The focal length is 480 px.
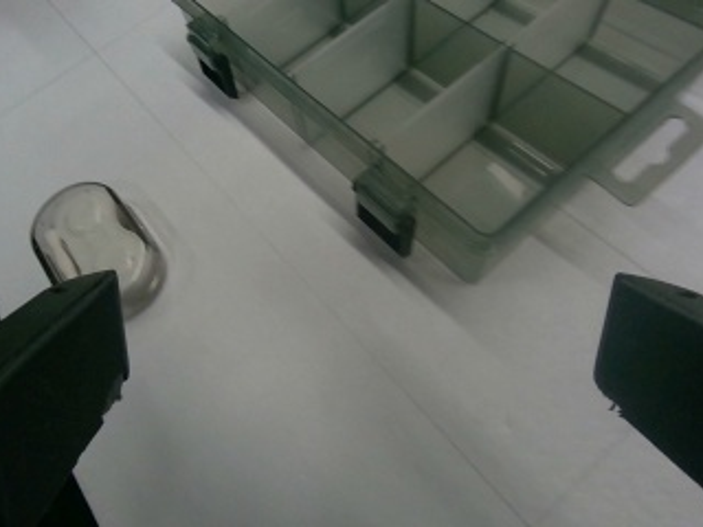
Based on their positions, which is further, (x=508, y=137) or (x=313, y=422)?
(x=508, y=137)

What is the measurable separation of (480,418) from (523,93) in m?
0.12

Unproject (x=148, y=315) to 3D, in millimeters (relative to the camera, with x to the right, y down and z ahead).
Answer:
(-82, 21, 186)

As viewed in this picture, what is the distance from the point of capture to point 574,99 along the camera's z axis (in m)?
0.17

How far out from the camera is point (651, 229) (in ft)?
0.60

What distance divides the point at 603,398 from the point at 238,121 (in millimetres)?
187

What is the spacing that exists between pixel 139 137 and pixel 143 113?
0.051ft

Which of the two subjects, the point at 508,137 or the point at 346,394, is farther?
the point at 508,137

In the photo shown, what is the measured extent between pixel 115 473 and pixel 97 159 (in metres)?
0.15

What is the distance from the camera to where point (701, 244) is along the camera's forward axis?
7.00 inches

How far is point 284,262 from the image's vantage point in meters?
0.19

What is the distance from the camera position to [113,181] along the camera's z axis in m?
0.22

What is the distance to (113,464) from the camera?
16.3 centimetres

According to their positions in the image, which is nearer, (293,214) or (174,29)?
(293,214)

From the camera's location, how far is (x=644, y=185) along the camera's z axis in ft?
0.62

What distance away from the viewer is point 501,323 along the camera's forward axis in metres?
0.17

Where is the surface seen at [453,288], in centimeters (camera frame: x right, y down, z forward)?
(3.7, 0.9, 17.9)

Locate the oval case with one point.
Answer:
(97, 244)
